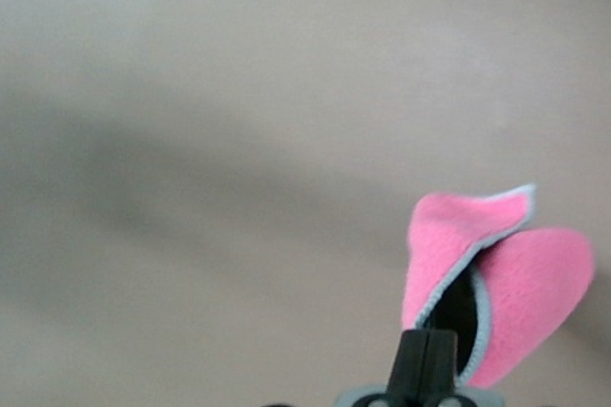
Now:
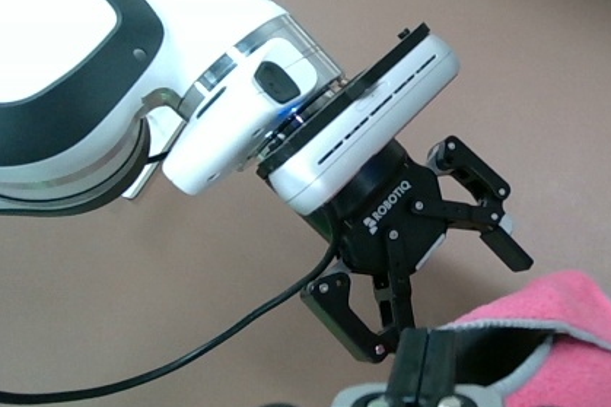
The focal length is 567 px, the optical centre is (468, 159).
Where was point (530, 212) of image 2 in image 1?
[263, 100]
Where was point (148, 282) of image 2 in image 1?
out of view
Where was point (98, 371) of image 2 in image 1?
out of view
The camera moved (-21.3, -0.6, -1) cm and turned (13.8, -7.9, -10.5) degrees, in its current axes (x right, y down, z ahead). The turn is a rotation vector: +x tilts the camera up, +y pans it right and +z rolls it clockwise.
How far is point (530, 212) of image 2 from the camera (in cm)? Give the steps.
Match in image 1: (263, 100)
Lens distortion: small
Without the rotation = (263, 100) rotated by (-13.8, 7.9, 10.5) degrees = (349, 208)
Shift in x = 349 - 530 = -181 px
Pixels from centre = 349 - 468 = -119 px
Depth = (focal length × move right - pixels from centre × move ahead) / shift = (567 × (-21.3) - (-119) × (-1)) / (-181) = (-12077.1 - 119) / (-181) = -12196.1 / (-181) = 67.4 cm
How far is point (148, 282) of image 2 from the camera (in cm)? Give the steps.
Match in image 1: out of view, so can't triangulate
Depth by eye ≈ 79.5 cm
